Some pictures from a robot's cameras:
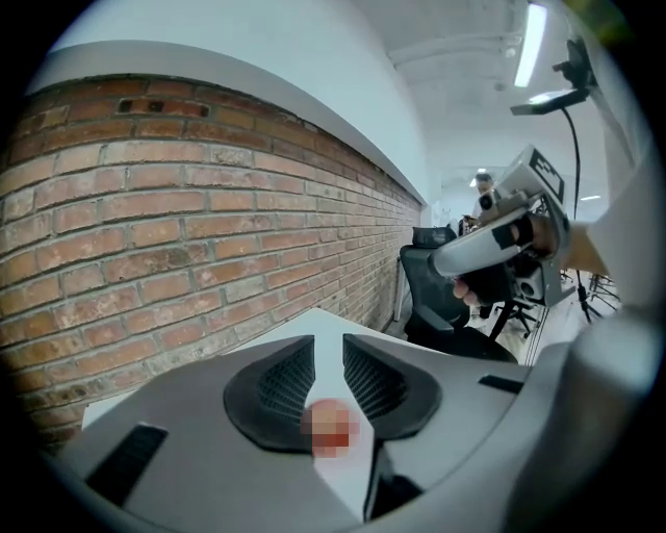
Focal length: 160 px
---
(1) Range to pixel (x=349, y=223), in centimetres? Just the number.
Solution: 73.8
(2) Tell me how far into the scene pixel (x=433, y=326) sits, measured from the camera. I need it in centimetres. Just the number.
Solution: 46.9
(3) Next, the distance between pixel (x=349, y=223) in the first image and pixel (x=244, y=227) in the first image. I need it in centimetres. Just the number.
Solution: 49.8
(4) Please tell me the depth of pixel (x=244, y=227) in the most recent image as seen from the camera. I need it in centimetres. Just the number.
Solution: 36.3
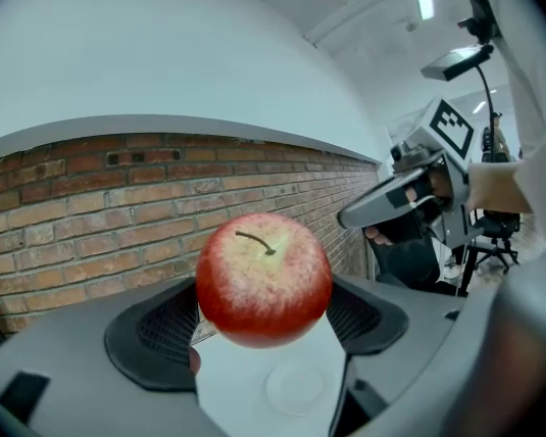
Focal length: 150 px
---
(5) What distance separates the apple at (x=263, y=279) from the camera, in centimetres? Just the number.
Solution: 5.9
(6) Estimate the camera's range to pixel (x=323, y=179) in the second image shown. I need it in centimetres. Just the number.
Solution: 98.9
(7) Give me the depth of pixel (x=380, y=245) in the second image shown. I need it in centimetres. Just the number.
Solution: 88.4
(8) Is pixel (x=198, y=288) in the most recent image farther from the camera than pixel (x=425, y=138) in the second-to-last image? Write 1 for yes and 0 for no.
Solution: 0
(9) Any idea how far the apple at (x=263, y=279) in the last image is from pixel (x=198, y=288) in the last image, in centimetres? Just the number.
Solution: 3.3
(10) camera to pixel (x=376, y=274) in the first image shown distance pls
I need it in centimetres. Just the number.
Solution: 108.6
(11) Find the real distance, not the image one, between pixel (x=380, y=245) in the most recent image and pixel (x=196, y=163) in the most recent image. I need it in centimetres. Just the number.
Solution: 109.7
